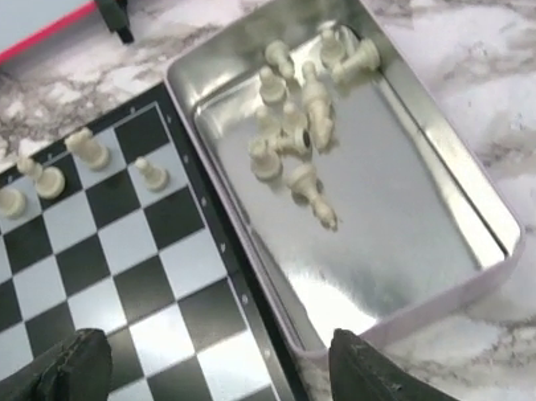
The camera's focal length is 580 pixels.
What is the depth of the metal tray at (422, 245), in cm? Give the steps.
True size ≈ 12.5 cm
Opposite edges: (236, 224), (439, 113)
Size in the image = √((439 - 236)² + (224 - 113)²) = 231 px
Distance from the camera = focal length · true size / size in the image = 580 · 12.5 / 231 = 31.4 cm
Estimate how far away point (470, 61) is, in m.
0.329
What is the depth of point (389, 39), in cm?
29.3
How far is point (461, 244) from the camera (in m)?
0.299
